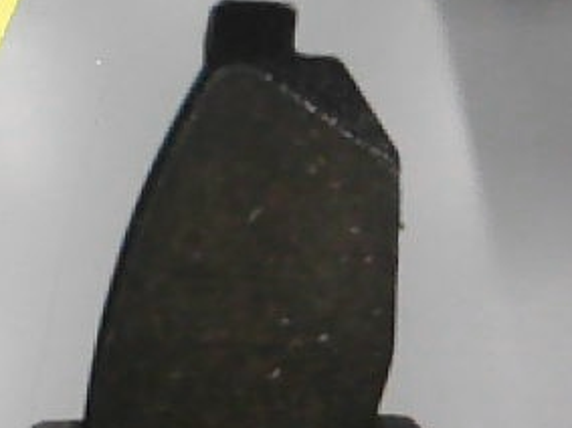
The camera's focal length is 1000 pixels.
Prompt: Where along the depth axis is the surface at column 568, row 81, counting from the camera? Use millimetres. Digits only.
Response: 2223

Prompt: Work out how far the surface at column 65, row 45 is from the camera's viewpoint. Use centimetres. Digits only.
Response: 220.3

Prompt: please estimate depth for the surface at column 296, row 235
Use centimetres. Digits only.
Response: 11.7

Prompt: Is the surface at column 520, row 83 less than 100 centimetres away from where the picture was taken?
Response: nope

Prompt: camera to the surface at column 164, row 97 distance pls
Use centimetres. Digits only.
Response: 204.2

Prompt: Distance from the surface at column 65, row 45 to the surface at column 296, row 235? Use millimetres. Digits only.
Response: 2176

